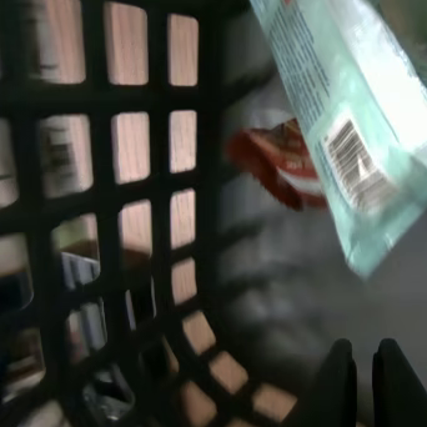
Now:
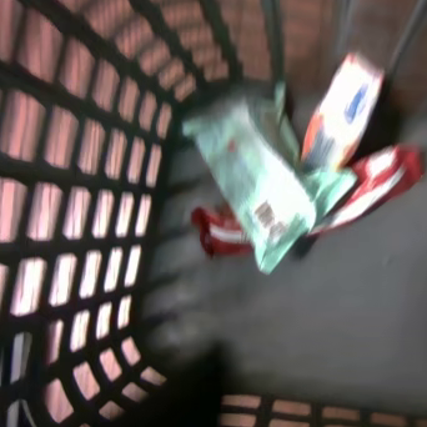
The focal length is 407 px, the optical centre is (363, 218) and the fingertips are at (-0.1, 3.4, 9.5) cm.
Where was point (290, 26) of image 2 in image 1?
out of view
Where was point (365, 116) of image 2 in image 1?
out of view
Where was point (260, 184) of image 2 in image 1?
[338, 82]
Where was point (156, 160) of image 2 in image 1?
[188, 43]
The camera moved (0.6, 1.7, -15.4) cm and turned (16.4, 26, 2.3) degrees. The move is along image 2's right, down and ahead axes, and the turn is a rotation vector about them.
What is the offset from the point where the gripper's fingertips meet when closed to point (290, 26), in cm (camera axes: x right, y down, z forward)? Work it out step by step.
Same point in image 1: out of view, so can't triangulate
Depth ≈ 22.1 cm
Right of the camera = (x - centre x) × depth / focal length = (290 - 363) × 22.1 / 407 = -4.0 cm
Down from the camera = (y - centre y) × depth / focal length = (26 - 218) × 22.1 / 407 = -10.4 cm
From the fingertips = (right, down, depth) - fingertips = (-4.0, -10.4, 22.1) - (-0.1, 3.4, 9.5) = (-3.9, -13.8, 12.6) cm
Between the fingers? no
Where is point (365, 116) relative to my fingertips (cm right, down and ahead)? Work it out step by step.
Same point in image 1: out of view, so can't triangulate
Depth ≈ 24.5 cm
Right of the camera = (x - centre x) × depth / focal length = (365 - 363) × 24.5 / 407 = 0.1 cm
Down from the camera = (y - centre y) × depth / focal length = (116 - 218) × 24.5 / 407 = -6.1 cm
From the fingertips = (right, down, depth) - fingertips = (0.1, -6.1, 24.5) - (-0.1, 3.4, 9.5) = (0.2, -9.5, 15.0) cm
Between the fingers? no
